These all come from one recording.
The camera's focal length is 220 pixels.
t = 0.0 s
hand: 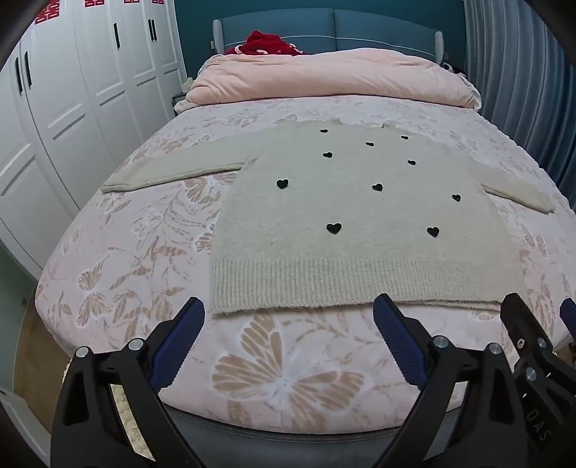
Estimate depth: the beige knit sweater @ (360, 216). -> 0.308 m.
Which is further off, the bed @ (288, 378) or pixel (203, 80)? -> Pixel (203, 80).
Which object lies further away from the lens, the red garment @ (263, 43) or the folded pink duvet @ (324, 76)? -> The red garment.
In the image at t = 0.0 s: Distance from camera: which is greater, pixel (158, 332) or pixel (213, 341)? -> Pixel (213, 341).
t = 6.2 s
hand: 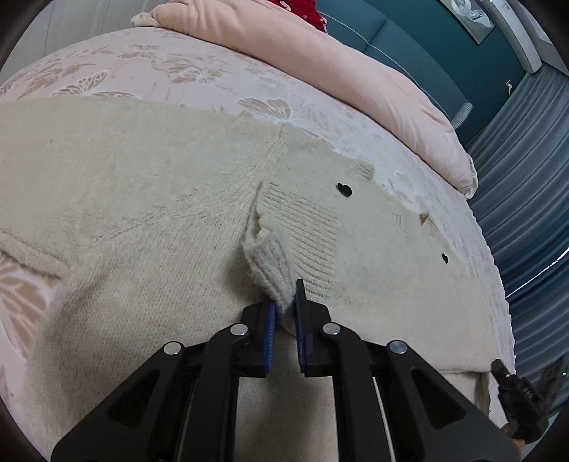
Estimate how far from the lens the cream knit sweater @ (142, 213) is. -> 0.102 m.
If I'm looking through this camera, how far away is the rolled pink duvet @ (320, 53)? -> 0.448 m.
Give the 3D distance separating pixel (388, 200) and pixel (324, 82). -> 0.453 m.
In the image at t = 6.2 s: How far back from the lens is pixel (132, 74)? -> 0.180 m.
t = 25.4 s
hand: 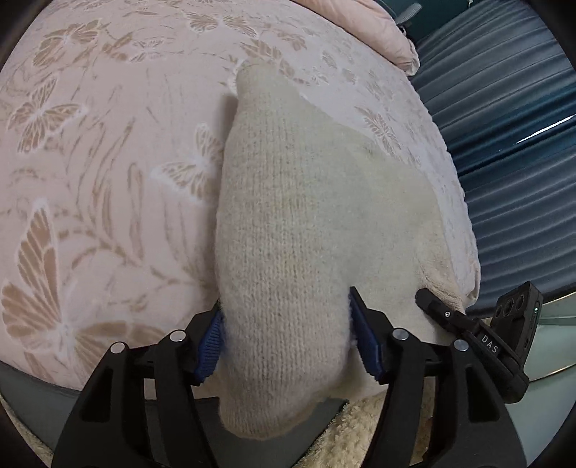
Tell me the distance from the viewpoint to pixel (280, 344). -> 0.092 m.
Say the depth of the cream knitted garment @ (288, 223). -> 0.114 m.
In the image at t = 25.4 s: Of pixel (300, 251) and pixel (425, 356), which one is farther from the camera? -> Pixel (300, 251).
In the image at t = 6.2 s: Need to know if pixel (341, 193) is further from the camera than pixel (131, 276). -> Yes.
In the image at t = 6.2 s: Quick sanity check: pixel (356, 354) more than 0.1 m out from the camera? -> No.
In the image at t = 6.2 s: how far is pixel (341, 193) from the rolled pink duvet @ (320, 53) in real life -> 0.509 m.
